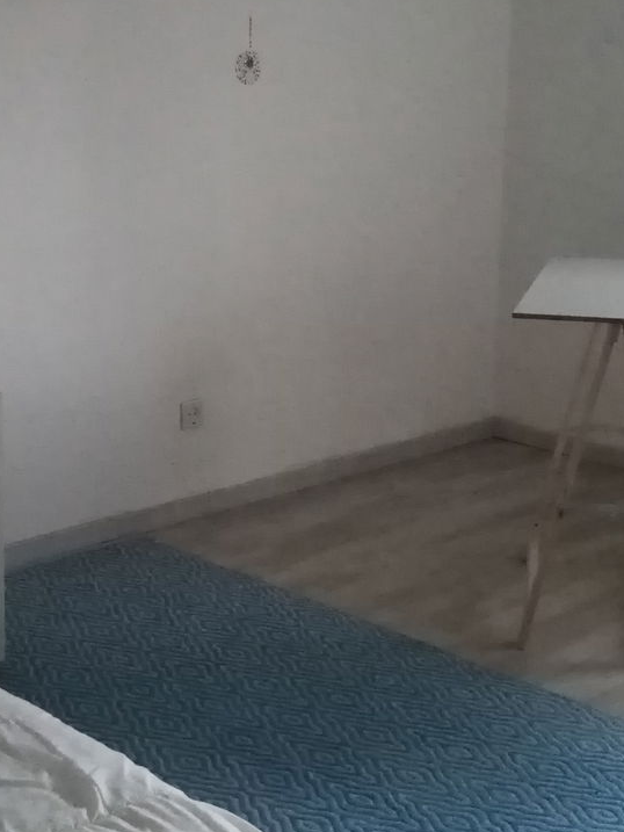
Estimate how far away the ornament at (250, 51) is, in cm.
373.6
